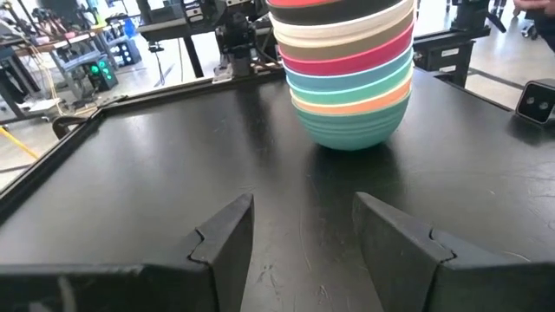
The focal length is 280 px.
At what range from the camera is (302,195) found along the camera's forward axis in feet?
1.05

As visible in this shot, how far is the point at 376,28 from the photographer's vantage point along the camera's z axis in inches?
9.59

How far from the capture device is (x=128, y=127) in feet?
1.96

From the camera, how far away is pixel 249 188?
34.8 cm

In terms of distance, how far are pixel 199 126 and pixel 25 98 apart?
191.89 inches

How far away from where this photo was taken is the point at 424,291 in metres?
0.06

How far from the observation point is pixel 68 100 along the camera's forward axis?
416.1cm

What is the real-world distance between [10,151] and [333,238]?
12.926ft

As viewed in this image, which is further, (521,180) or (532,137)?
(532,137)

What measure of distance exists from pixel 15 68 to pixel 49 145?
1.71 meters

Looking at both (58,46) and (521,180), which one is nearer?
(521,180)

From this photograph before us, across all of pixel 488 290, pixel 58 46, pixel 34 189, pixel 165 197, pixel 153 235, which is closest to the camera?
pixel 488 290

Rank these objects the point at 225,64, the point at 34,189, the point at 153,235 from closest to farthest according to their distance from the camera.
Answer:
1. the point at 153,235
2. the point at 34,189
3. the point at 225,64

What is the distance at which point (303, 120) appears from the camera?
0.34m

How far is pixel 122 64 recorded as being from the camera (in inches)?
219.42

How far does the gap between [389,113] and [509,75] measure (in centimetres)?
305.7

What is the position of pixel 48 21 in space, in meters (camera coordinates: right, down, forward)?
(-3.304, -1.970, 3.963)

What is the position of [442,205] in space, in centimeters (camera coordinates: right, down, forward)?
(15.8, 4.5, 27.1)

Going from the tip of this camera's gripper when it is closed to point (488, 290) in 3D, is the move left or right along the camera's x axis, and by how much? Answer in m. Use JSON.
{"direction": "right", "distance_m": 0.025}

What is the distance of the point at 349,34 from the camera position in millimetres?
245

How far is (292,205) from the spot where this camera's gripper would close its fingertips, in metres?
0.20

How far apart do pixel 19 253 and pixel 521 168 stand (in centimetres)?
56.7

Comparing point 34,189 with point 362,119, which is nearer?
point 362,119

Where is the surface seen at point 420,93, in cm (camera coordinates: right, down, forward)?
(24.4, -11.5, 48.5)

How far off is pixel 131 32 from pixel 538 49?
631.1 cm

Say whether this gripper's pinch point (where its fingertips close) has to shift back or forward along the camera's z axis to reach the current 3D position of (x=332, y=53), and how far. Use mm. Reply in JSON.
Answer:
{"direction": "forward", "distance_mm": 150}

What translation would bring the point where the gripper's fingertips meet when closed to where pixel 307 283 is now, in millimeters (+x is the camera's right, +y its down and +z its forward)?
(13, 83, 119)
